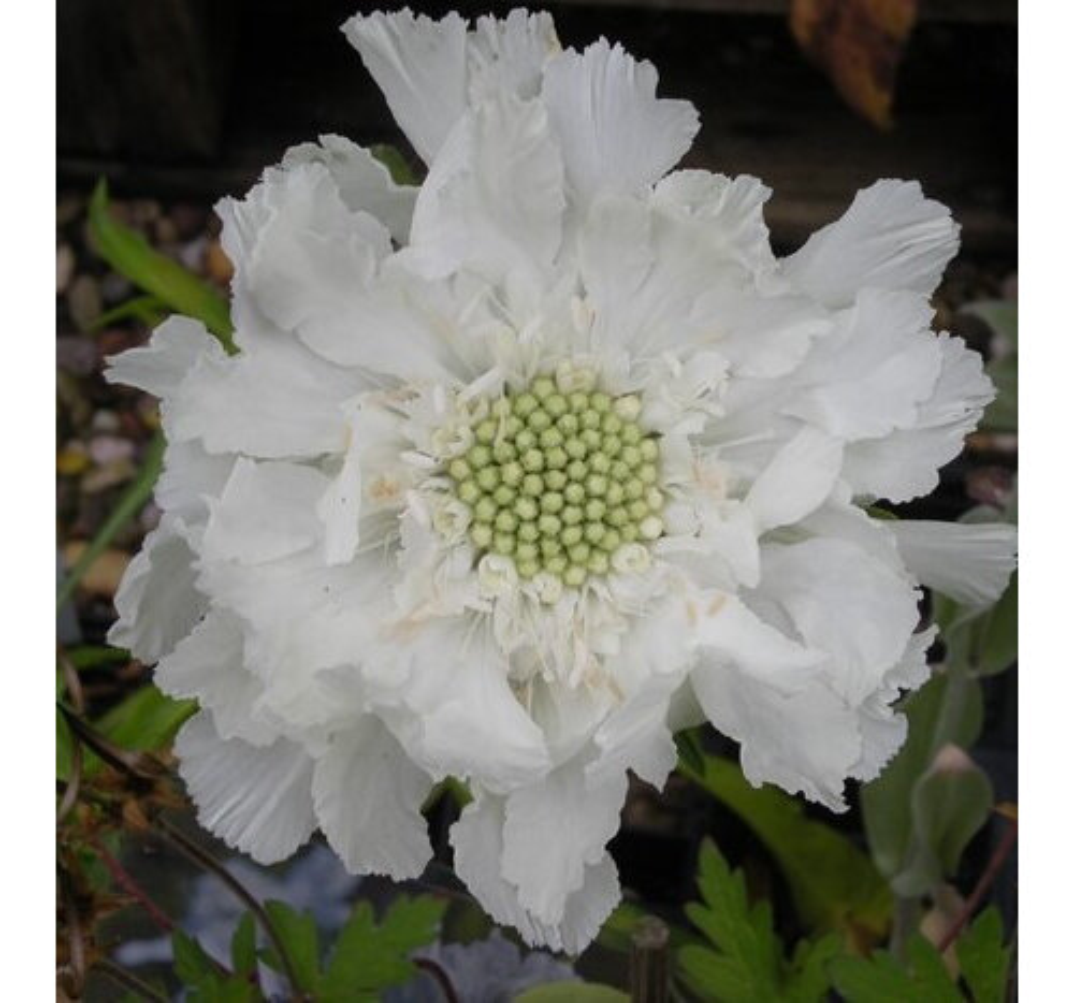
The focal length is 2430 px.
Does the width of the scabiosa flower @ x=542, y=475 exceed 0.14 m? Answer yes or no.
no
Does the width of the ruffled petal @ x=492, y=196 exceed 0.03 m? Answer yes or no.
no
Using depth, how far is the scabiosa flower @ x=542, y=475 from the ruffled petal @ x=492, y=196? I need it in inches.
around 1.0 in
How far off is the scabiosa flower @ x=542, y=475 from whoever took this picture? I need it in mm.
around 211 mm
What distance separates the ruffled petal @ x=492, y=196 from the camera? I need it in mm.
around 200 mm
